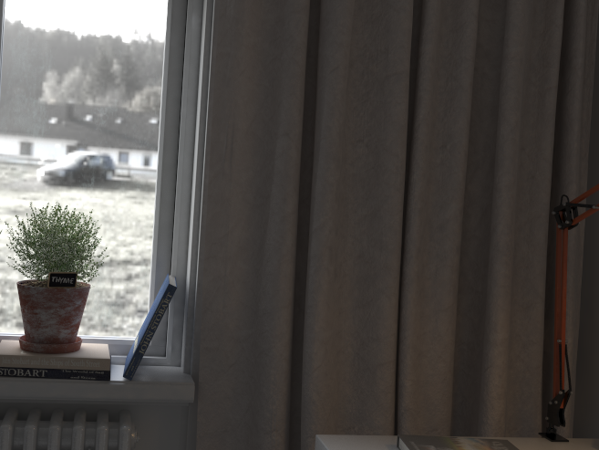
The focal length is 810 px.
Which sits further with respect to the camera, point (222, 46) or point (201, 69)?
point (201, 69)

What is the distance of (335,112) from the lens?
5.45ft

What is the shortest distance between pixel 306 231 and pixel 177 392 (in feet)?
1.44

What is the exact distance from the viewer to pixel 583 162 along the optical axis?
71.9 inches

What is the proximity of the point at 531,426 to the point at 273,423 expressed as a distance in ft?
1.86

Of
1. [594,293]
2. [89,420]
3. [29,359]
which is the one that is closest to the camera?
[29,359]

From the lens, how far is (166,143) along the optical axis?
1.84m

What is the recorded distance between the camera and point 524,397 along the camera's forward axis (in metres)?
1.80

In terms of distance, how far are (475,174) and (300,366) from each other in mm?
580

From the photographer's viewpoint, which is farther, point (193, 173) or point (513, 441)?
point (193, 173)

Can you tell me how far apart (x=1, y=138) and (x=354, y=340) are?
2.97 feet

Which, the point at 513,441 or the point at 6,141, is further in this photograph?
the point at 6,141

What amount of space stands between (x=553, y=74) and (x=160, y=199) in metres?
0.92

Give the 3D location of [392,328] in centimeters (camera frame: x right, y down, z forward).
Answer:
(19, 22, 173)

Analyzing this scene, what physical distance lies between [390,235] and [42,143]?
2.65ft

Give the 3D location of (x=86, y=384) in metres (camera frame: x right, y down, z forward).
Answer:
(-0.44, 0.33, 1.64)

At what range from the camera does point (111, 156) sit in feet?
6.03

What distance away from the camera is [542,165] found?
1811mm

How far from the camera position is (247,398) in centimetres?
172

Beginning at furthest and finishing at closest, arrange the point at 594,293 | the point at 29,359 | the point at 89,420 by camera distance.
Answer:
the point at 594,293, the point at 89,420, the point at 29,359

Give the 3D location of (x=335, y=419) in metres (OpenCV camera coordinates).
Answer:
(0.08, 0.41, 1.72)

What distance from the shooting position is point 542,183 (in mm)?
1808

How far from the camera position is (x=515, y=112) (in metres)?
1.75
